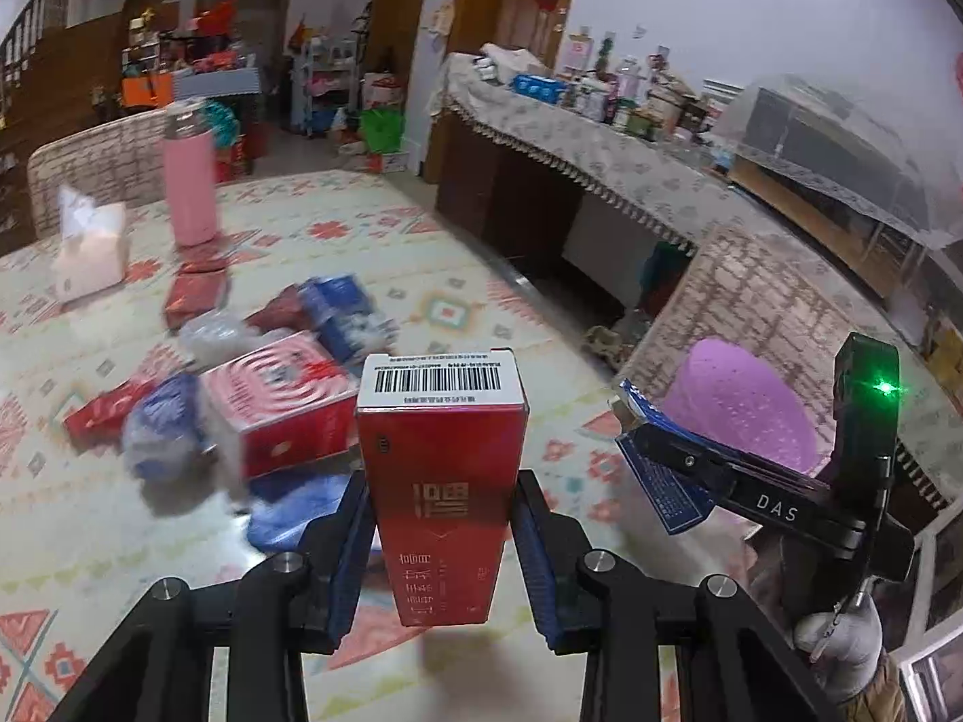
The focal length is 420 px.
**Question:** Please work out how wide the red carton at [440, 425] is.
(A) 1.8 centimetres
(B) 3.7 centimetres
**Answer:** B

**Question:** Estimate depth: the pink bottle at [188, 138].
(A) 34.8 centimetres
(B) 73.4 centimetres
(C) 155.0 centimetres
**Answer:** A

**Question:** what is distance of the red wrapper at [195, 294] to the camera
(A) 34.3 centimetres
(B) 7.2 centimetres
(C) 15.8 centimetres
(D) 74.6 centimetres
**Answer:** A

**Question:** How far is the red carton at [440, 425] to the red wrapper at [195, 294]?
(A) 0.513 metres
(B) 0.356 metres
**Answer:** B

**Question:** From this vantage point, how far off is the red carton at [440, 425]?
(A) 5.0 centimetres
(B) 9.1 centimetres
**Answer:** B

